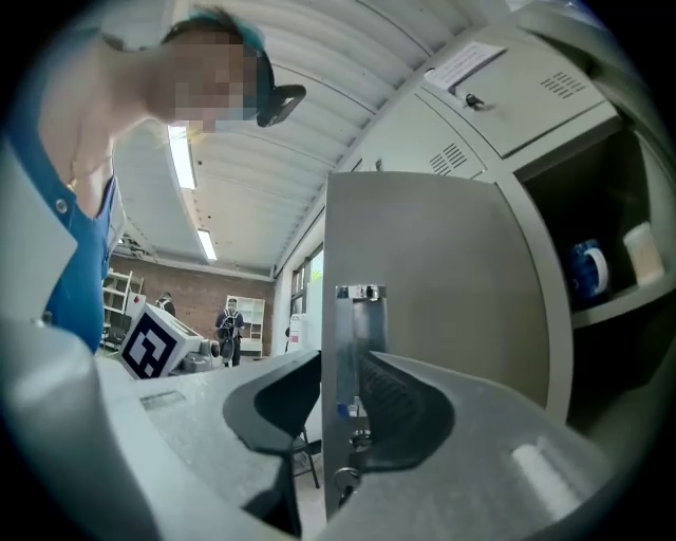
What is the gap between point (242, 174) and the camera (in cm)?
170.0

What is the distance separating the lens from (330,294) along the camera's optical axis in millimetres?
124

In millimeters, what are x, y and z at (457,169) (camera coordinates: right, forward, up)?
(217, 224, 186)

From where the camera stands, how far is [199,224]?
2378mm

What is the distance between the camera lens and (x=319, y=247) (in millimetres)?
2933

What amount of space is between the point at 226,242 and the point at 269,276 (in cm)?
168.5

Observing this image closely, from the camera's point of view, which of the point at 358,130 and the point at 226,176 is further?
the point at 226,176

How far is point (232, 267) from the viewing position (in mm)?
4136

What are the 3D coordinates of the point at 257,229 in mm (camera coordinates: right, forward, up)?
(-1611, 2874, 806)

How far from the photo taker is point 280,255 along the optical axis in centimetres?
392.7

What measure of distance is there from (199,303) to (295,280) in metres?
2.825

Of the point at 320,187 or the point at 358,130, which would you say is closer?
the point at 358,130

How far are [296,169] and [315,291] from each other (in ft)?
6.384

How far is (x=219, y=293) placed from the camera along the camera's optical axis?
12.606 feet

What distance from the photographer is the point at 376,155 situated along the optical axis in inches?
18.09

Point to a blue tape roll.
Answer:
[588,268]

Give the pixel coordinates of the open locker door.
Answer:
(423, 276)

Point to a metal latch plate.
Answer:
[359,348]

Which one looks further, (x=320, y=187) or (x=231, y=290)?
(x=231, y=290)

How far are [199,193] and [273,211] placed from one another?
48.12 inches
